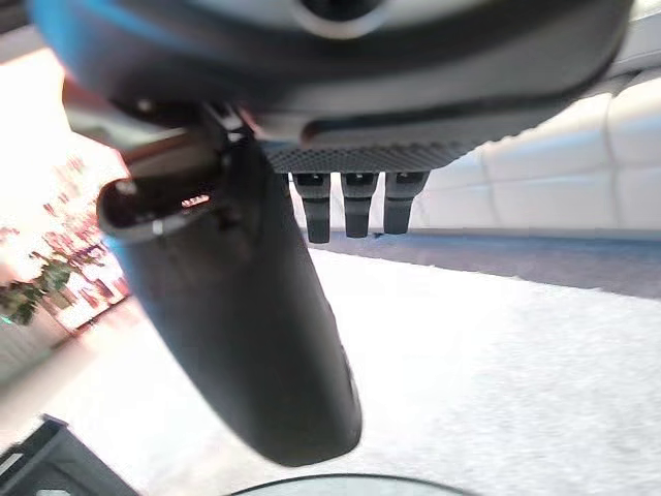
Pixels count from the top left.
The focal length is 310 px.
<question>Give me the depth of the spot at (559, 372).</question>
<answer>Roughly 55.0 cm.</answer>
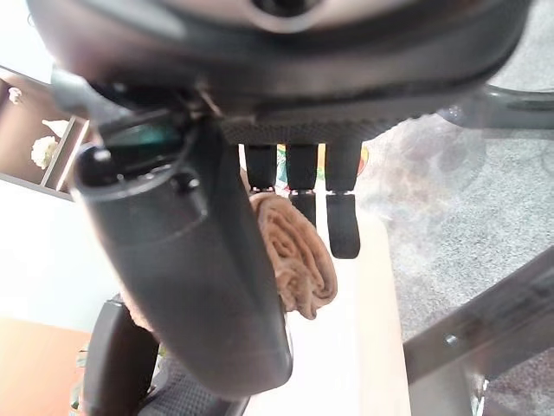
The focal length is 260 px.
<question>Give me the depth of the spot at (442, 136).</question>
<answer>Roughly 74.5 cm.</answer>
